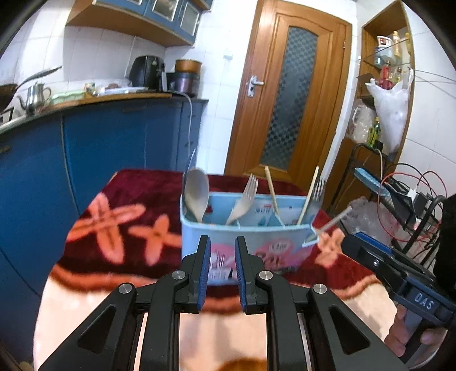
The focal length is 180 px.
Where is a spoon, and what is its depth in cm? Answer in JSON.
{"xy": [197, 186], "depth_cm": 19.3}
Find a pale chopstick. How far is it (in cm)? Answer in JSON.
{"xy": [266, 168], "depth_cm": 21.8}
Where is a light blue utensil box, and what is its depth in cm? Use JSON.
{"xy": [273, 239], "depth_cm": 18.2}
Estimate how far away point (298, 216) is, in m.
0.261
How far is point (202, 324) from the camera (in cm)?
16.1
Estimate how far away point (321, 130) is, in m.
1.230
